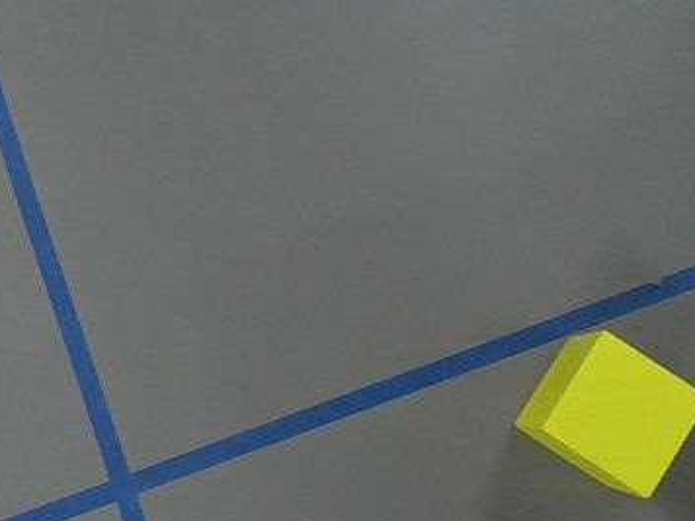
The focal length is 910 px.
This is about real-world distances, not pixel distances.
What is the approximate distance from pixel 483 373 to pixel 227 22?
21.5cm

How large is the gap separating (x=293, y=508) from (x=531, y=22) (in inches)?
10.41

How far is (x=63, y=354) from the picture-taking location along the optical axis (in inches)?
16.85

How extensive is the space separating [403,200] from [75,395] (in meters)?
0.185

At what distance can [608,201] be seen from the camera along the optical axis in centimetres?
45.2

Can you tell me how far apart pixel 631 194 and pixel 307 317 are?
0.167 m

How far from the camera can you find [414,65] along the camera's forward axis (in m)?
0.457

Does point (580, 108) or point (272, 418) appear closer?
point (272, 418)

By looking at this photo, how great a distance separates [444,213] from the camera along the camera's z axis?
44.7cm

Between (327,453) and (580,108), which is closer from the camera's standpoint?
(327,453)

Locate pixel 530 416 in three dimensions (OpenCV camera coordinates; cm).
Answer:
(8.1, 7.0, 41.6)

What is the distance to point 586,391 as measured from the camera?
388 mm

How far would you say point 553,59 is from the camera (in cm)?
46.1

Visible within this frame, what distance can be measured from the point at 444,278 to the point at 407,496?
105 millimetres

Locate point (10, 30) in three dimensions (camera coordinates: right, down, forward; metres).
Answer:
(-0.172, -0.118, 0.450)

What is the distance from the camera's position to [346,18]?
1.506ft

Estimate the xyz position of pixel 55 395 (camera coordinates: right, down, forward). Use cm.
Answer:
(-14.0, 6.5, 42.5)

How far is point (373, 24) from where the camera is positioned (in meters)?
0.459

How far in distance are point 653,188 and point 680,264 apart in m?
0.039

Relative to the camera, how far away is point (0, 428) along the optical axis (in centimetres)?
42.1
